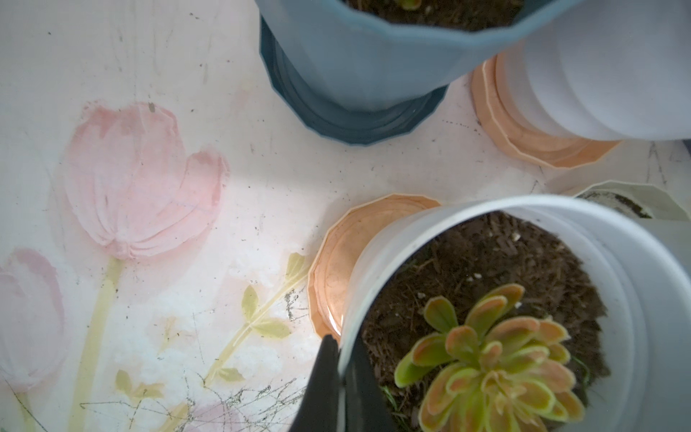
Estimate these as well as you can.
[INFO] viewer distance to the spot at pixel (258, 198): 184 millimetres
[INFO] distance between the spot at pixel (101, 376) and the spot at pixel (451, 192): 306 millimetres
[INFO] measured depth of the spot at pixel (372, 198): 192 millimetres
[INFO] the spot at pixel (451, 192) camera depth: 196 millimetres
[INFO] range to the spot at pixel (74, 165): 171 millimetres
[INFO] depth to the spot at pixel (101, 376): 188 millimetres
